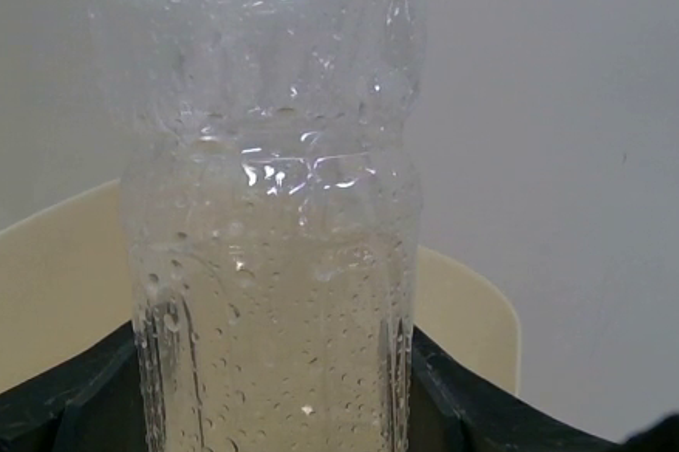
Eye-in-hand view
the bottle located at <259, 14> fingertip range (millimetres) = 72
